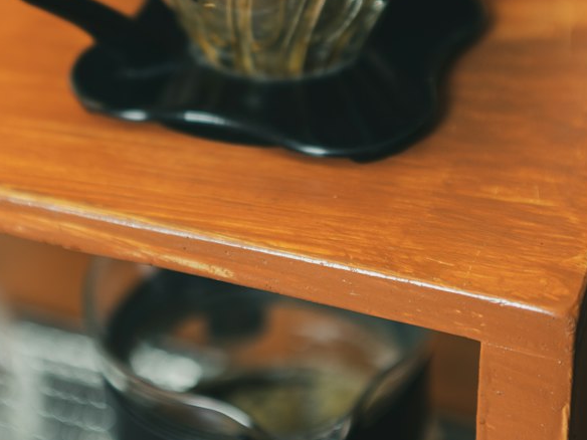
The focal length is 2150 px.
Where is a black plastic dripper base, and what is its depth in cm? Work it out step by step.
Pixel: (296, 106)
Edge pixels: (80, 100), (480, 32)
Apparent size = sqrt((480 - 80)^2 + (100 - 32)^2) = 406 px
Actual size: about 9.4 cm
Distance from the camera = focal length * actual size / apparent size = 2150 * 9.4 / 406 = 49.8 cm
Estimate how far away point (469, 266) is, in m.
0.448
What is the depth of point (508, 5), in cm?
54.3
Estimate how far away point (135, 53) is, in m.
0.514
